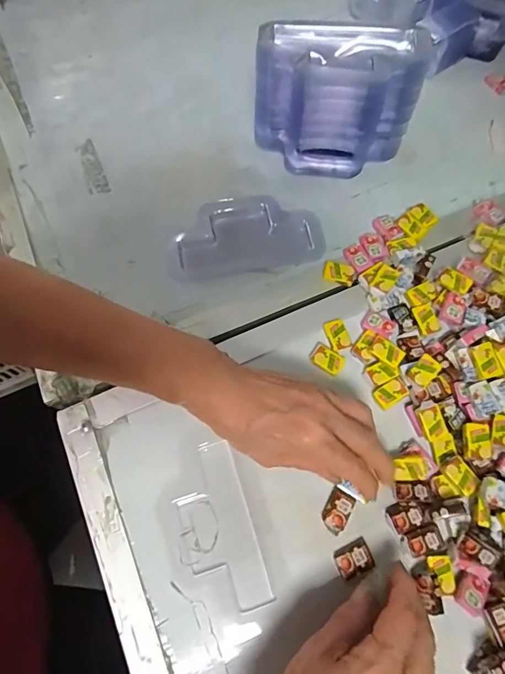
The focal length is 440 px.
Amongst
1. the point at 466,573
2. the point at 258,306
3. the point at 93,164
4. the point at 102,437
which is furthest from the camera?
the point at 93,164

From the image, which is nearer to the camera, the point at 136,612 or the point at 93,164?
the point at 136,612

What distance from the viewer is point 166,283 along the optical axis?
397 mm

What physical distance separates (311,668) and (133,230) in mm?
365

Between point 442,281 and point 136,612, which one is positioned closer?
point 136,612

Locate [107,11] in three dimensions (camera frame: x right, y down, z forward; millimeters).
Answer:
(-177, -396, 537)

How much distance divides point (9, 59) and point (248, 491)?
0.542 meters

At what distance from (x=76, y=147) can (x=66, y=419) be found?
0.288 metres

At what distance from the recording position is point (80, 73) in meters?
0.510

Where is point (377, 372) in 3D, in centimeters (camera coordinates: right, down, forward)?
(10.2, 2.9, 36.0)

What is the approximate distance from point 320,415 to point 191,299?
6.56 inches

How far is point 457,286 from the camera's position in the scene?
377 mm

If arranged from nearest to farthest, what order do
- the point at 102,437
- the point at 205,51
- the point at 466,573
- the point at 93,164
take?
1. the point at 466,573
2. the point at 102,437
3. the point at 93,164
4. the point at 205,51

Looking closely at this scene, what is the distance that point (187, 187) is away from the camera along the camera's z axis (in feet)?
1.419

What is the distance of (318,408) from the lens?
0.959 feet

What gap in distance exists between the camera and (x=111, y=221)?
1.400ft

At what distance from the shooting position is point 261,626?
0.306m

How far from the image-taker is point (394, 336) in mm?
369

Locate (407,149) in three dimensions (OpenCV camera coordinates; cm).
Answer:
(15.8, -19.1, 45.0)

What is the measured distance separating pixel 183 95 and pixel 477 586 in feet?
1.708

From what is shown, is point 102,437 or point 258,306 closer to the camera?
point 102,437

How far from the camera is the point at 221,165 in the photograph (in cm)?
44.0

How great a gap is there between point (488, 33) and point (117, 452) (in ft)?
1.844
